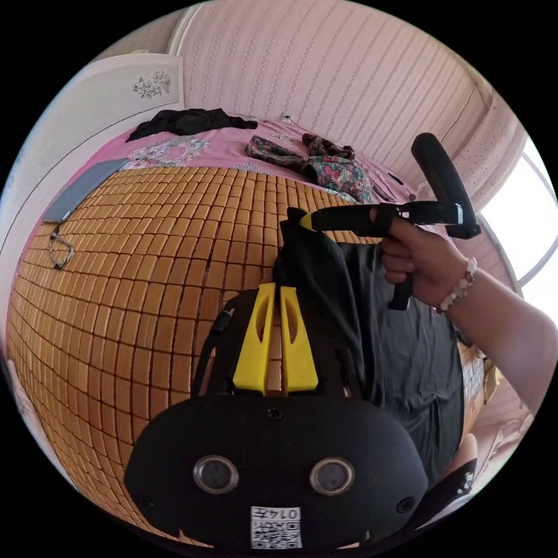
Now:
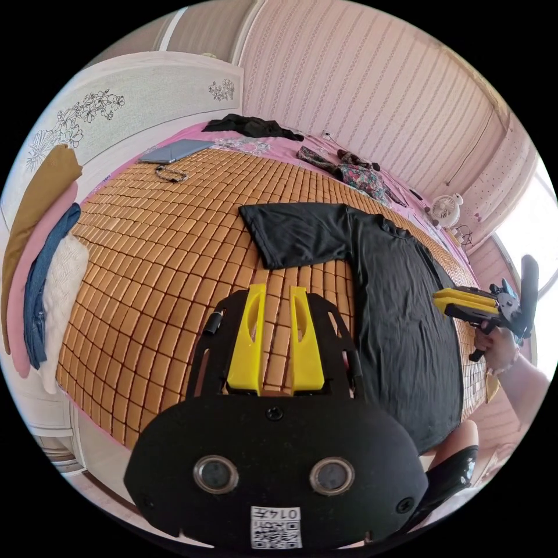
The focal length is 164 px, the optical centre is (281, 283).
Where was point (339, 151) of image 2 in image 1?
[305, 136]
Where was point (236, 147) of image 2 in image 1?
[157, 157]
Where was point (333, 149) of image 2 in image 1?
[297, 134]
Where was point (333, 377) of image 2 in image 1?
on the gripper
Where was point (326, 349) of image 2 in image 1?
on the gripper
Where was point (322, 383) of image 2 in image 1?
on the gripper
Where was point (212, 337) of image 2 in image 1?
on the gripper
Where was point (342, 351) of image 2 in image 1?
on the gripper
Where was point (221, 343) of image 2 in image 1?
on the gripper
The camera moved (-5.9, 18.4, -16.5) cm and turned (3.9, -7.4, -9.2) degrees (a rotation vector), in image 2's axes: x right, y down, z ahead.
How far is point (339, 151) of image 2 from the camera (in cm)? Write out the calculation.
Same point in image 1: (305, 136)
Lens distortion: too large to triangulate
Depth by eye ≈ 75.2 cm
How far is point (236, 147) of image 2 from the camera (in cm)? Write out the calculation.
Same point in image 1: (157, 157)
Lens distortion: too large to triangulate
Depth by eye ≈ 52.9 cm
